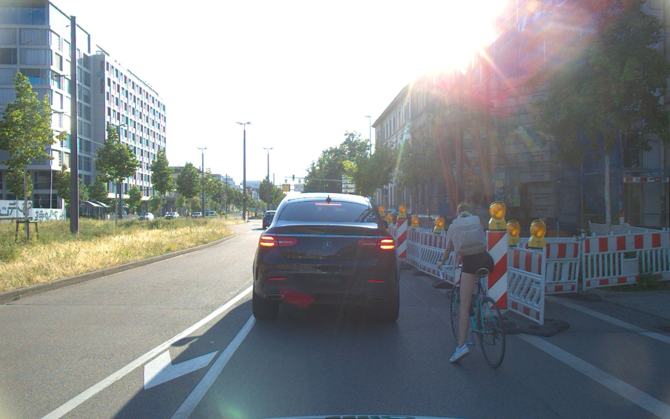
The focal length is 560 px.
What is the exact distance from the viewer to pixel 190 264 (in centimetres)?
1525

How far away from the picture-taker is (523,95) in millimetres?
16527

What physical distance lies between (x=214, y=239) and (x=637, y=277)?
59.2 feet

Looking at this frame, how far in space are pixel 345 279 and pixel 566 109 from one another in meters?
7.34

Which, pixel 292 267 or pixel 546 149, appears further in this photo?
pixel 546 149

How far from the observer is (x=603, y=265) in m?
11.1

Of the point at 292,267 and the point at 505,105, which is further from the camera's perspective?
the point at 505,105

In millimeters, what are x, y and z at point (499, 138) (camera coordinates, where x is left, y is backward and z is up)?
(-4834, -17139, 1961)

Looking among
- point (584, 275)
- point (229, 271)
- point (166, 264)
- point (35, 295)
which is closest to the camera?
point (35, 295)

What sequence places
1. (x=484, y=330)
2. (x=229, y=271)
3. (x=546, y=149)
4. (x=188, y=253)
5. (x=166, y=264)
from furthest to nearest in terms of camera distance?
(x=188, y=253) > (x=546, y=149) > (x=166, y=264) > (x=229, y=271) > (x=484, y=330)

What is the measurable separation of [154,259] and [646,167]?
13546 mm

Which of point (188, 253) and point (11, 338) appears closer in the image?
point (11, 338)

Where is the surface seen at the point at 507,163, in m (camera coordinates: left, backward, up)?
(-4.73, -15.98, 1.15)

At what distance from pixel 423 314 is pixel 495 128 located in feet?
33.3

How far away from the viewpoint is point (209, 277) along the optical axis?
40.5ft

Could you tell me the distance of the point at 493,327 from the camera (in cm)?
567

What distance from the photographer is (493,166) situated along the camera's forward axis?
56.3 feet

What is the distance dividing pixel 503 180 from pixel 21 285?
11.3 m

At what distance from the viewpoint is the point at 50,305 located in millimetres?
8691

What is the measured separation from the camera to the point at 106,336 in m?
6.64

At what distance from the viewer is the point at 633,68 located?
1052 cm

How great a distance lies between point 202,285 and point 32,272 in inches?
131

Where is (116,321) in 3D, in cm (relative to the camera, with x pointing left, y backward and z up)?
(303, -761, -148)
